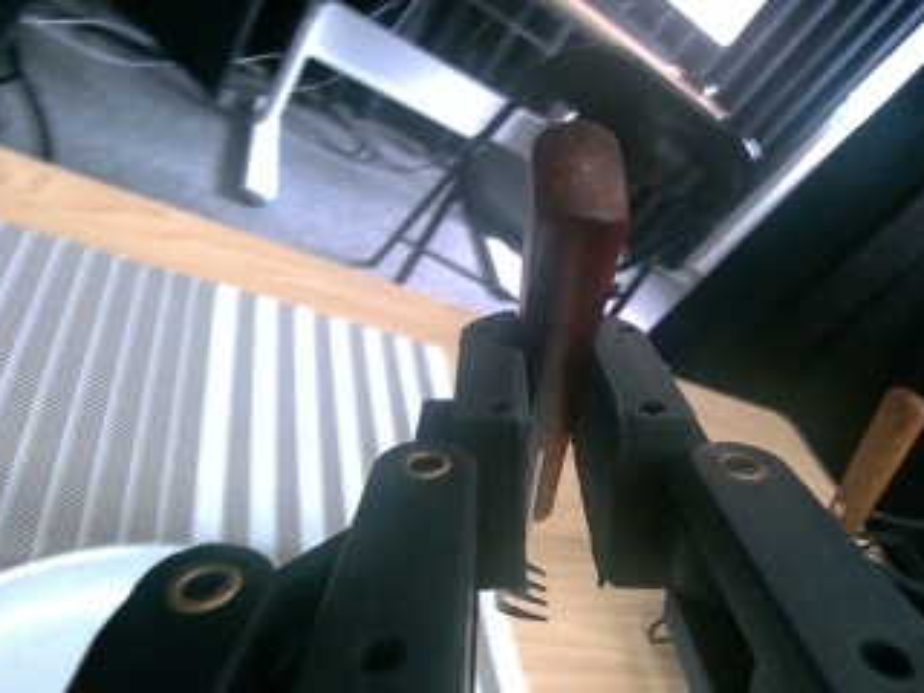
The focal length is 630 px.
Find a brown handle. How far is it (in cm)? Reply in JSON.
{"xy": [578, 223], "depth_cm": 7.6}
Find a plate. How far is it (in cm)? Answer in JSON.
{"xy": [1, 636], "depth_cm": 18.6}
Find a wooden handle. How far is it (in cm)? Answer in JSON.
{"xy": [902, 414], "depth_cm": 25.5}
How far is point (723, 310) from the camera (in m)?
1.590
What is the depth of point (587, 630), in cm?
33.5
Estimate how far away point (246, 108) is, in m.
1.767
